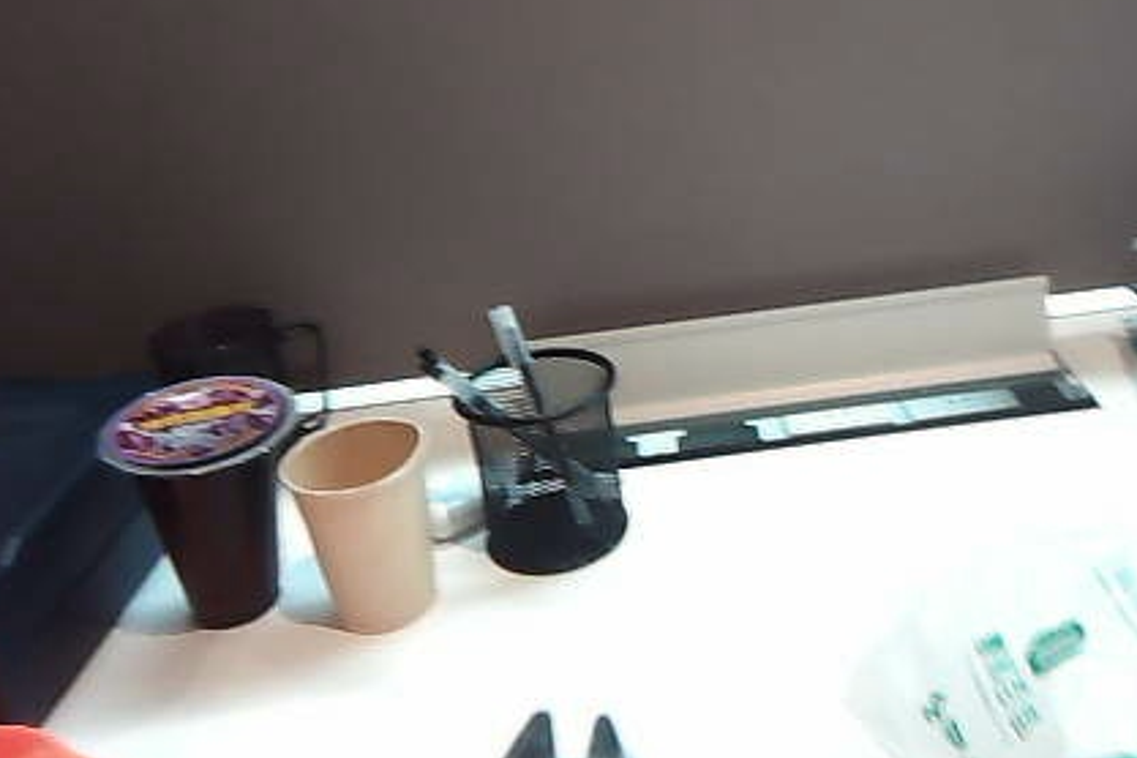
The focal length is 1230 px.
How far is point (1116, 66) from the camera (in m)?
0.824
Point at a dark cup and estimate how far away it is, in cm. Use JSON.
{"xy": [203, 440], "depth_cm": 62.6}
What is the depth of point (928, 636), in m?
0.426
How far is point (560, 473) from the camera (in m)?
0.673
